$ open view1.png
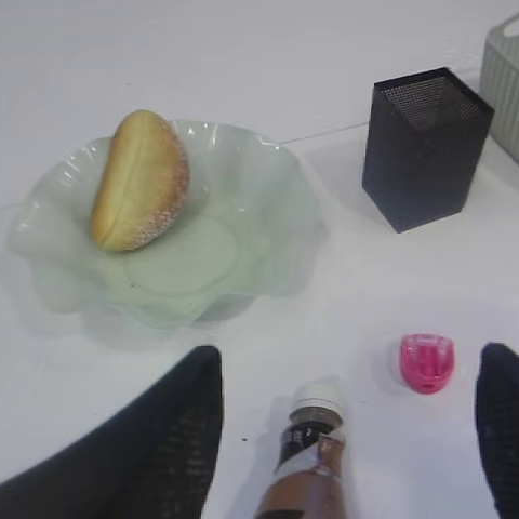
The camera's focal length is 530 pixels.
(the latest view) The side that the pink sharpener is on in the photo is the right.
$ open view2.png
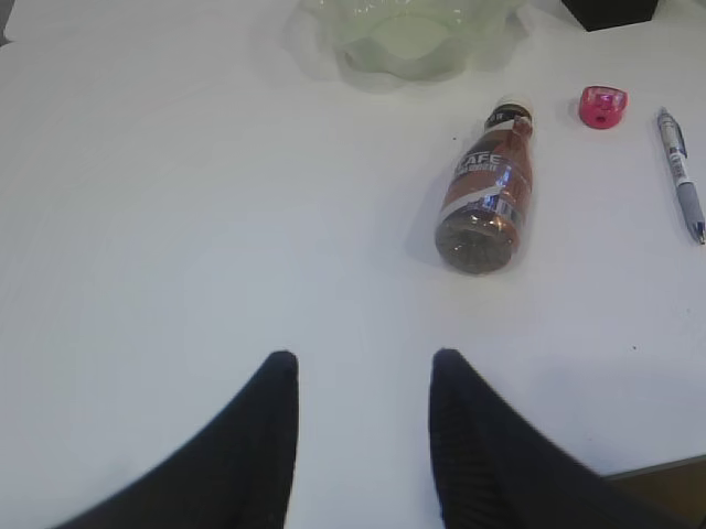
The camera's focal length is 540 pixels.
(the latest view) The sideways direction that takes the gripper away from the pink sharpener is left.
